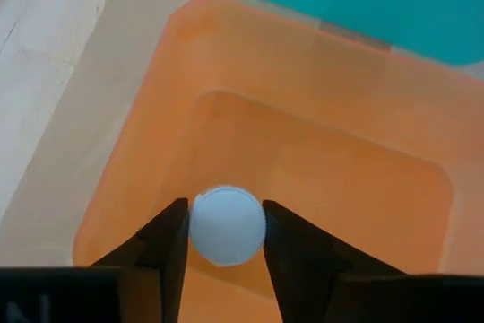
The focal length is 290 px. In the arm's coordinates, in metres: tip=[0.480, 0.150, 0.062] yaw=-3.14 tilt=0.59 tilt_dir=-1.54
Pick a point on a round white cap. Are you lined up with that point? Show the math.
Round white cap: at (227, 223)
Spot straight below the gripper: (228, 214)
Error right in the picture ≈ -0.001 m
Error up in the picture ≈ -0.003 m
Picture right, in the arm's axes = (cos(yaw), sin(yaw)) = (cos(-3.14), sin(-3.14)) = (-1.000, -0.002)
Picture up, in the arm's axes = (-sin(yaw), cos(yaw)) = (0.002, -1.000)
Move = error right × picture right + error up × picture up = -0.001 × (-1.000, -0.002) + (-0.003) × (0.002, -1.000) = (0.001, 0.003) m
New position = tip + move = (0.480, 0.150) + (0.001, 0.003) = (0.481, 0.153) m
Distance to move = √(0.001² + 0.003²) = 0.003 m
Lined up (within 0.02 m)? 0.003 < 0.02, so yes
